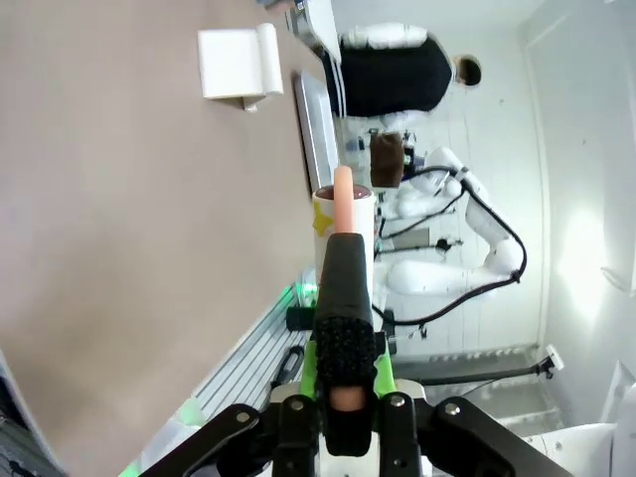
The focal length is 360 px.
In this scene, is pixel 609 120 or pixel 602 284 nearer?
pixel 609 120

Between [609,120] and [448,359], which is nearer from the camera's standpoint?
[609,120]

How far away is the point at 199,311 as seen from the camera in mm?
400

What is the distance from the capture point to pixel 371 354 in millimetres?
117

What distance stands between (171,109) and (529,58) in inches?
158.03

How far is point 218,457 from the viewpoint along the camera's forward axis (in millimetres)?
85

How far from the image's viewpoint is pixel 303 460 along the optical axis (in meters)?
0.08

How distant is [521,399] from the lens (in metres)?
2.99

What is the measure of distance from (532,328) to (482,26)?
344.9 cm

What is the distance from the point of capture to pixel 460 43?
320.7 centimetres

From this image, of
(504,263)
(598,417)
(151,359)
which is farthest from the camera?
(598,417)

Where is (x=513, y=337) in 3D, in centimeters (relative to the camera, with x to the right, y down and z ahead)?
(233.5, 112.3, 380.2)

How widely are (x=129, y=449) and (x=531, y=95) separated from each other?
412.5cm

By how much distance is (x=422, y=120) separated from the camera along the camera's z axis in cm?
355.3

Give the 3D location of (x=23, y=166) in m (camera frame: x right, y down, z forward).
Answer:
(-0.210, -0.055, 0.191)

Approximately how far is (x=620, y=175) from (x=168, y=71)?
267.6cm

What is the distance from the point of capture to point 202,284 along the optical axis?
16.24 inches

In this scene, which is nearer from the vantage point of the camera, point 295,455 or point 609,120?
point 295,455

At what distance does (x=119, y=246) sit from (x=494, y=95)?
12.822ft

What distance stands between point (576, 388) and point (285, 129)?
336.2 centimetres

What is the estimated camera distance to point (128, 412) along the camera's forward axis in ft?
0.88

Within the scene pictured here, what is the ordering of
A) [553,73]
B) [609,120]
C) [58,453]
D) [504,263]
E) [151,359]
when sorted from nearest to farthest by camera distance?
[58,453] → [151,359] → [504,263] → [609,120] → [553,73]

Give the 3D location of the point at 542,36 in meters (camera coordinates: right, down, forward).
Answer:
(2.141, -1.987, 2.571)
